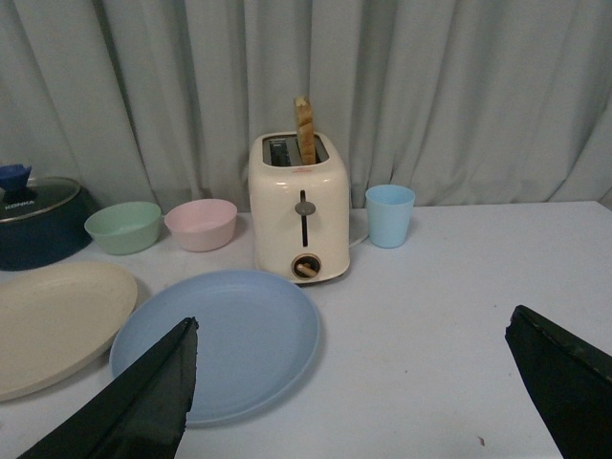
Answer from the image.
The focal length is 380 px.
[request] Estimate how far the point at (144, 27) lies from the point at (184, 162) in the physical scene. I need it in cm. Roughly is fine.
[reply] 21
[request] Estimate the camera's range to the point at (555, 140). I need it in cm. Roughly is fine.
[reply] 66
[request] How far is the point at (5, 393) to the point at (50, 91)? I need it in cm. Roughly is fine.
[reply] 44
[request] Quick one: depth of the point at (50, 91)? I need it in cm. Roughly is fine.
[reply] 58
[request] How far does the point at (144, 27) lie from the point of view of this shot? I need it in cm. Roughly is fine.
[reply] 55
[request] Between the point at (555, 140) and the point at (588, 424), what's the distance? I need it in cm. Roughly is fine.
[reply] 72
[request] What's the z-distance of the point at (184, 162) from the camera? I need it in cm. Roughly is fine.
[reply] 65
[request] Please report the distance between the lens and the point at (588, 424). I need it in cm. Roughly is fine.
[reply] 8
